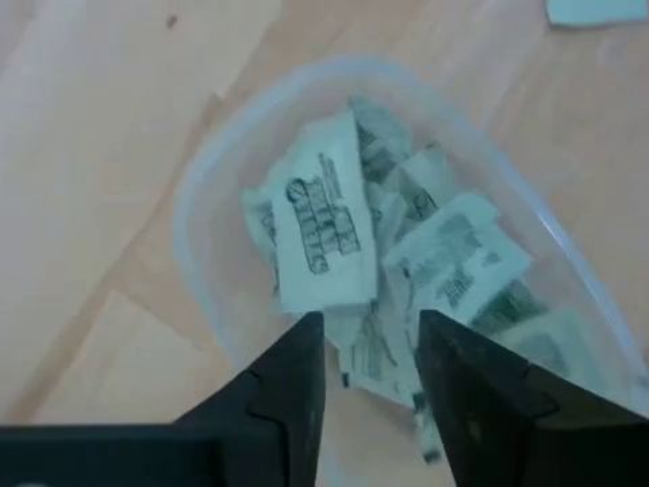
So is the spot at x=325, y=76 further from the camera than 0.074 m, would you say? yes
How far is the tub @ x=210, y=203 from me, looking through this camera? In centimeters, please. ~18.2 cm
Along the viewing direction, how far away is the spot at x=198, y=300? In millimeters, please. ~184 mm
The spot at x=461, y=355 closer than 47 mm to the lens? no
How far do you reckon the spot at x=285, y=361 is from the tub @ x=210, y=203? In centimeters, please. ~11.9 cm
